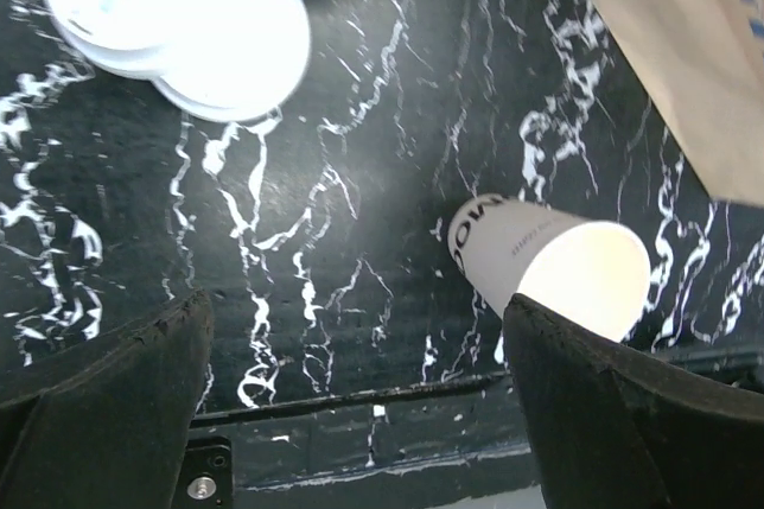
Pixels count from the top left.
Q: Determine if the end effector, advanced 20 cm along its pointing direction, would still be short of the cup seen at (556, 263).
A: No
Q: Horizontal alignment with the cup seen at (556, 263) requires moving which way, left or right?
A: Hmm, right.
